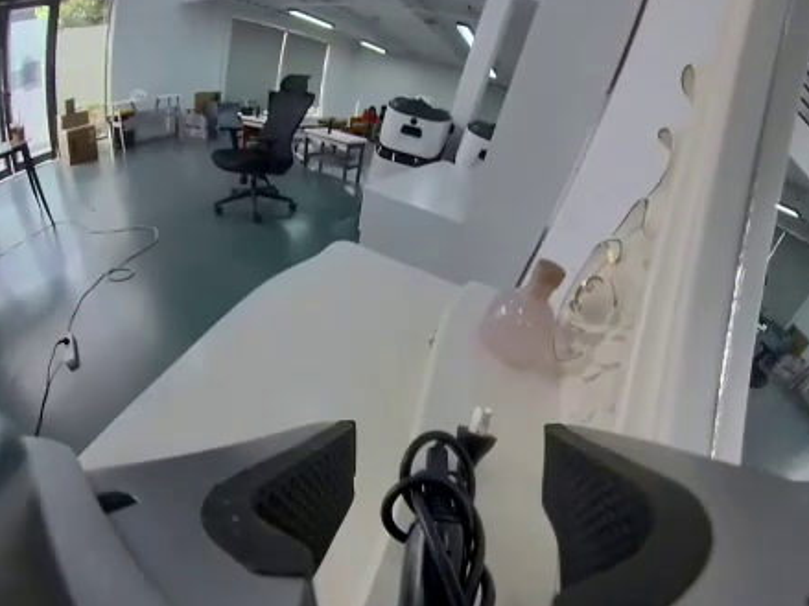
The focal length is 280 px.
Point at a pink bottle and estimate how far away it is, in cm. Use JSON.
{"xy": [518, 321], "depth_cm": 28.1}
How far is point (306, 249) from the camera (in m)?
1.92
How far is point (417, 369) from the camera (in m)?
0.35
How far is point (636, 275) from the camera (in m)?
0.20
